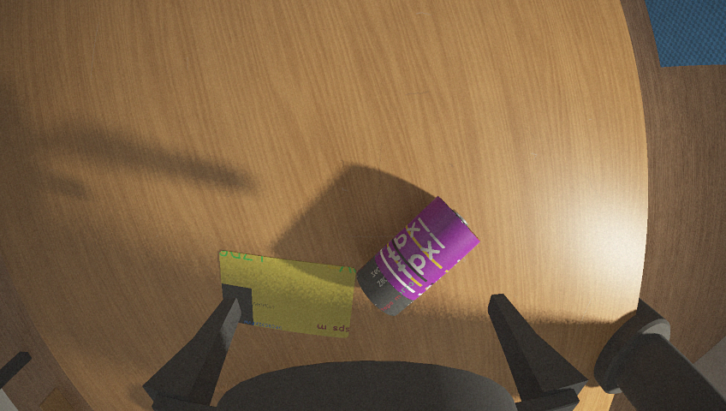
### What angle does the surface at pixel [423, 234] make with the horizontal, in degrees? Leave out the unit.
48

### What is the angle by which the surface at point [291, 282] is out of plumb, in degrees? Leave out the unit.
90

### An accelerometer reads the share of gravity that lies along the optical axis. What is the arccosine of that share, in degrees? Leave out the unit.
16

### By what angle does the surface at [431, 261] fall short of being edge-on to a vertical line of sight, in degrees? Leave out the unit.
87

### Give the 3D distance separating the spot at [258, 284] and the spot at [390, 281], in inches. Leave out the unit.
3.5

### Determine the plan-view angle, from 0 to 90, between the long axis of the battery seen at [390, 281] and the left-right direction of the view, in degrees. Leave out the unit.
46

